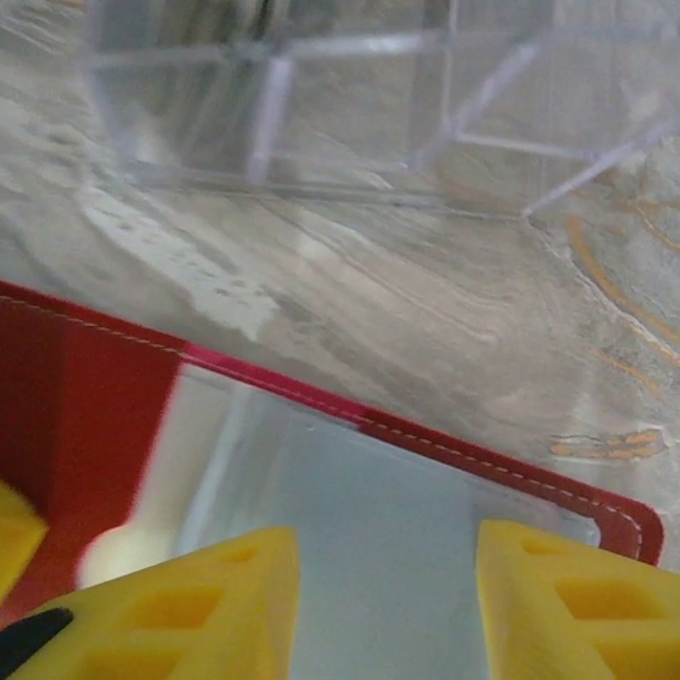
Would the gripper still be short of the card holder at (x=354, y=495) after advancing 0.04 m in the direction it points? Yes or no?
No.
